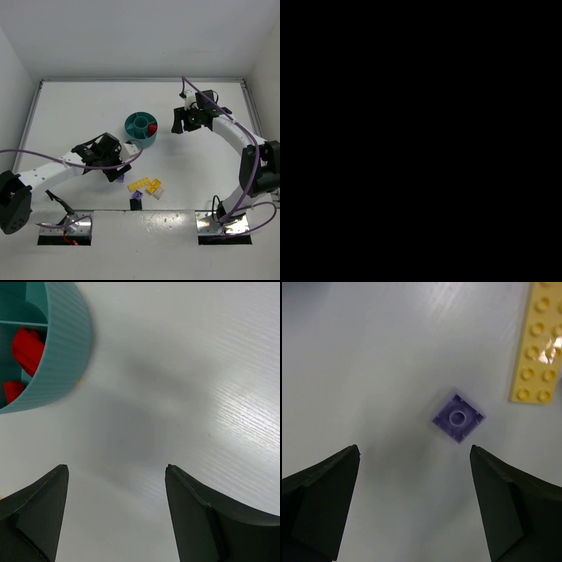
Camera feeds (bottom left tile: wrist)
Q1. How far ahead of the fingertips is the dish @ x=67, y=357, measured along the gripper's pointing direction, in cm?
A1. 9.7

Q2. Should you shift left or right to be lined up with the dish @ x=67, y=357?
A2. left

